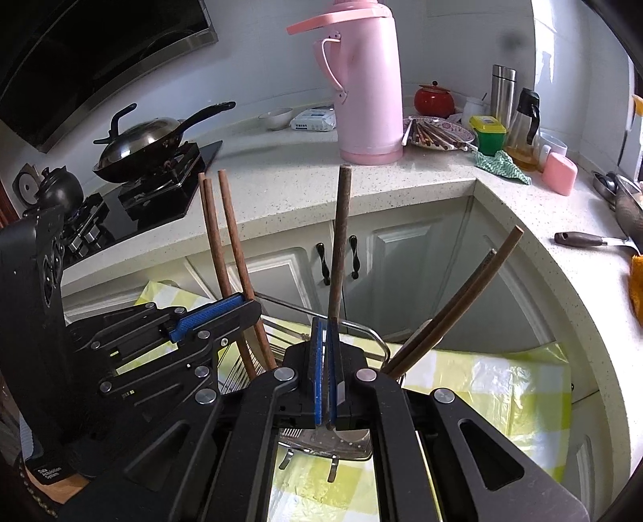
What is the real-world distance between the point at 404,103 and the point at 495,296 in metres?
0.74

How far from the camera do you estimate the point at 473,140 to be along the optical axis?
443mm

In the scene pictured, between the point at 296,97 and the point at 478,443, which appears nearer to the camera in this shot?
the point at 478,443

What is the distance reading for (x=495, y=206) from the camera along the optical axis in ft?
1.13

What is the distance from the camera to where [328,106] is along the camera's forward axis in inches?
28.47

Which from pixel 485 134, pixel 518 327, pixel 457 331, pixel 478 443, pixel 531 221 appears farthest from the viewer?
pixel 457 331

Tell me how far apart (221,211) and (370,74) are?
0.35m

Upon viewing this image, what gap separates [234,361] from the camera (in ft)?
1.05

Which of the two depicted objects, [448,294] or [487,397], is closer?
[487,397]

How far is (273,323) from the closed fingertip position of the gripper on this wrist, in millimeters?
227

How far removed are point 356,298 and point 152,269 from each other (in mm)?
492

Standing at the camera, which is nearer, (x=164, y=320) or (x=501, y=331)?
(x=164, y=320)

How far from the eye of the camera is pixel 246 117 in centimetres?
75.4

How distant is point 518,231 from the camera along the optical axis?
0.247ft

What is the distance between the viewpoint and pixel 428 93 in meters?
0.59

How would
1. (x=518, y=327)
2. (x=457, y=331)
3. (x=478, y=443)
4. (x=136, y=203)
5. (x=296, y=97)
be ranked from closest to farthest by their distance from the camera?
1. (x=478, y=443)
2. (x=518, y=327)
3. (x=136, y=203)
4. (x=457, y=331)
5. (x=296, y=97)

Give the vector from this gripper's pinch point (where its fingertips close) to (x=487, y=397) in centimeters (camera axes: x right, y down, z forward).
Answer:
(20.9, 13.2, 10.2)

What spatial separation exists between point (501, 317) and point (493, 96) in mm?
523

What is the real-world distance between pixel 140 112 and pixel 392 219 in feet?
3.17

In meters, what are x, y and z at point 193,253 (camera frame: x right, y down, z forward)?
(-0.252, -0.022, 0.435)

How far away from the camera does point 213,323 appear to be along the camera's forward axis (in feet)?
0.43

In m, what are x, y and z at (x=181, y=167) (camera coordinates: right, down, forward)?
(-0.365, -0.252, 0.524)

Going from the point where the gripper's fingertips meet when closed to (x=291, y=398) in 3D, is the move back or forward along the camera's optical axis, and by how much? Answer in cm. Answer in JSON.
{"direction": "back", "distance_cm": 5.7}

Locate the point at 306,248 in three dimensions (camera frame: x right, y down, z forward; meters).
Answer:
(-0.034, -0.032, 0.484)

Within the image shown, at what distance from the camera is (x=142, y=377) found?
79 millimetres

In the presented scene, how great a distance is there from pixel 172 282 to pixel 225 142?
514 mm

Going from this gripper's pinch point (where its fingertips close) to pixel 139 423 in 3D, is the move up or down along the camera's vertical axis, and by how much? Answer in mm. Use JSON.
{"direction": "down", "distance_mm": 24}
